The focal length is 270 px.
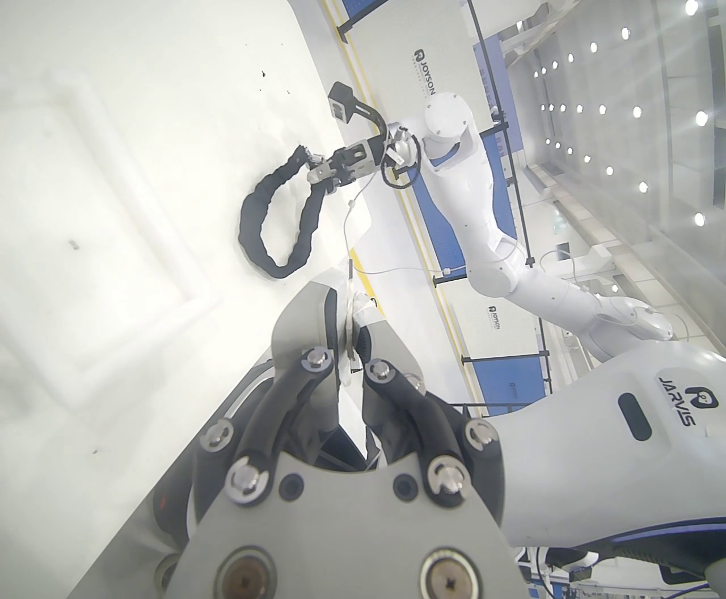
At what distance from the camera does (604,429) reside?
35.5cm

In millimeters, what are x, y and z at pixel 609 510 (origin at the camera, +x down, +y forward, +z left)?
(274, 313, -333)

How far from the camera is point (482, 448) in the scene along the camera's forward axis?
0.224 feet

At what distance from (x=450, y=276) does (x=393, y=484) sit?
360.2 cm

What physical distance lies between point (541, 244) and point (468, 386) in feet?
9.490

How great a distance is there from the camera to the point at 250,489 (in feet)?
0.183

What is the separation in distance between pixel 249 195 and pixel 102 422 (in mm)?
342

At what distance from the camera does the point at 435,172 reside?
469 millimetres

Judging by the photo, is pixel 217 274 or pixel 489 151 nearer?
pixel 217 274

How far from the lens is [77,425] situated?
0.215m

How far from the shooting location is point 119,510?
0.748 ft

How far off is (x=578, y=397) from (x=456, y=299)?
3.282 m

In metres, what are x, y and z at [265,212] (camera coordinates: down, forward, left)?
(-0.136, 0.422, 0.137)

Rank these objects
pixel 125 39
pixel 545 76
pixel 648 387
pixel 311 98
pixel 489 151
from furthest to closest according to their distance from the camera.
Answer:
pixel 545 76, pixel 489 151, pixel 311 98, pixel 648 387, pixel 125 39

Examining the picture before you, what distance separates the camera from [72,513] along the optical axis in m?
0.199

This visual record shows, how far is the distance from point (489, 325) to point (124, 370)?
3.881 meters

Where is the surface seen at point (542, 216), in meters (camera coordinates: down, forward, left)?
(-1.492, 4.800, -3.453)

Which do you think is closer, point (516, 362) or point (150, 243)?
point (150, 243)

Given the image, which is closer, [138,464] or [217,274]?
[138,464]

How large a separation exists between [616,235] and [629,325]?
5.875m

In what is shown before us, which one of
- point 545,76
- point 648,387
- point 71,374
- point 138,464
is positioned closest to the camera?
point 71,374

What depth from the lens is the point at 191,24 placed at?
0.365 metres

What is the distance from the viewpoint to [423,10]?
2.107 m
